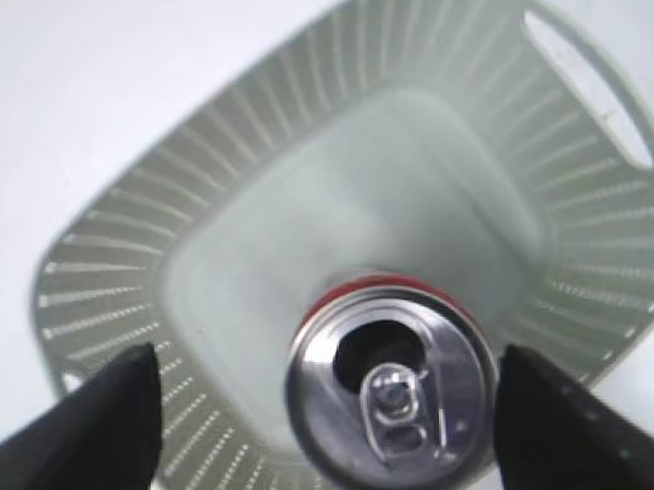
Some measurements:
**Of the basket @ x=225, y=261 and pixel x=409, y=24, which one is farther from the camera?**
Checking pixel x=409, y=24 against the basket @ x=225, y=261, the farther from the camera turns out to be the basket @ x=225, y=261.

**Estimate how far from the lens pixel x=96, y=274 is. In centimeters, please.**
The camera sees pixel x=96, y=274 at a depth of 24.0 centimeters.

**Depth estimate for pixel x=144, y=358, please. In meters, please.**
Along the camera's viewing axis, pixel x=144, y=358 is 0.110 meters out.

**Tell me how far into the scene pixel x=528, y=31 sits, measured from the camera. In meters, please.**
From the lens, pixel x=528, y=31 is about 0.217 meters away.

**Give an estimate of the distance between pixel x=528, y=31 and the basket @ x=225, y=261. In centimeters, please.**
A string stretched from pixel x=528, y=31 to the basket @ x=225, y=261 would measure 16.4 centimeters.

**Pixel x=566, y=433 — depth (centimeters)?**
From the viewpoint of this photo, pixel x=566, y=433 is 9.2 centimeters away.

